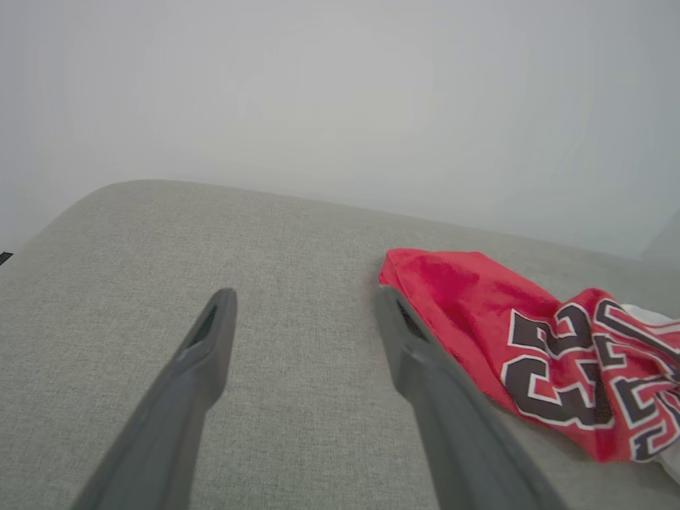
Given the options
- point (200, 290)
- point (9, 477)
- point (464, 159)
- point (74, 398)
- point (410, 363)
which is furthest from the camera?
point (464, 159)

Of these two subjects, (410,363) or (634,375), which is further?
(634,375)

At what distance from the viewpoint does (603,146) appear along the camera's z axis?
0.61m

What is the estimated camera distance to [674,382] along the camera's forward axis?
0.23 metres

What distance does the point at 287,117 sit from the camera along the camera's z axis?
1.773 ft

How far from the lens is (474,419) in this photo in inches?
2.54

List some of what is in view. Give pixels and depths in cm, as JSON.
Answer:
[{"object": "garment", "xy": [457, 297], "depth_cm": 29.1}]

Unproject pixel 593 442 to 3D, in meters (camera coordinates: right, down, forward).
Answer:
(0.158, 0.117, 0.227)

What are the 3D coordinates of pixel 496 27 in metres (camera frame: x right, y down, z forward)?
(0.223, -0.324, 0.494)

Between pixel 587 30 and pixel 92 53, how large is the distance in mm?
723

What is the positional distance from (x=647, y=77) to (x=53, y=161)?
988mm

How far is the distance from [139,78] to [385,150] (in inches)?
15.78

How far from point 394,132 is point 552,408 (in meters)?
0.45

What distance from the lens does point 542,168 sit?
63.1 cm

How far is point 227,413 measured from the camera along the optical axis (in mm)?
217

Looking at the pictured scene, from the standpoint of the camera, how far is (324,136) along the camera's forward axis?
56.3 centimetres

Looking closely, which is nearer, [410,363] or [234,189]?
[410,363]

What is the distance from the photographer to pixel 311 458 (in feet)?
0.68
